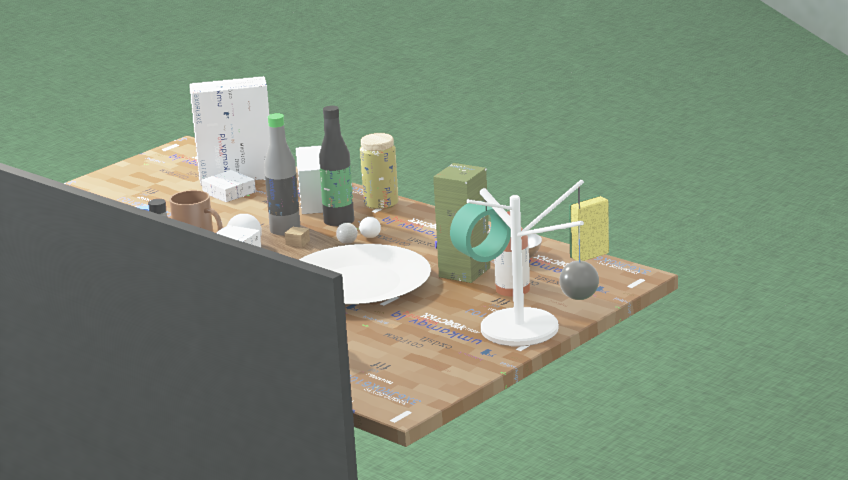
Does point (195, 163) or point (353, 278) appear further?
point (195, 163)

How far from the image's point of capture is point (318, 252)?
3.73 metres

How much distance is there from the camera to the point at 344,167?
3863mm

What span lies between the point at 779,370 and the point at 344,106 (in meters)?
2.50

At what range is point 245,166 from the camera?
4.14 meters

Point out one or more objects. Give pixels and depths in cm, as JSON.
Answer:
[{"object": "jar", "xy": [379, 171], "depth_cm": 393.4}, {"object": "box", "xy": [309, 179], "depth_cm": 394.3}]

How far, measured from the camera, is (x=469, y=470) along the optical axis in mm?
4712

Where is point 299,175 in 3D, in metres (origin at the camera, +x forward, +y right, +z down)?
(3.938, -0.242, -0.126)

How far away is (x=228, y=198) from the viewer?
4.05 meters

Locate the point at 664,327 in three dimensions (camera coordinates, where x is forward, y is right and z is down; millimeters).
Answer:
(5363, 638, 232)

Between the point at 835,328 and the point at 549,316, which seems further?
the point at 835,328

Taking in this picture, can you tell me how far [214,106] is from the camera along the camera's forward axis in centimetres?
408.3

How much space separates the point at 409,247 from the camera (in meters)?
3.79

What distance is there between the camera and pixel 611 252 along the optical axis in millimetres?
5840

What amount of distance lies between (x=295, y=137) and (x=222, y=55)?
1.03 meters

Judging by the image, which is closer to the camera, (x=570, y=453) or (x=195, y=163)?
(x=195, y=163)

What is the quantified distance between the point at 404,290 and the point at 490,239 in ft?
0.62

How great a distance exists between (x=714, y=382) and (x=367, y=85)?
2.65 meters
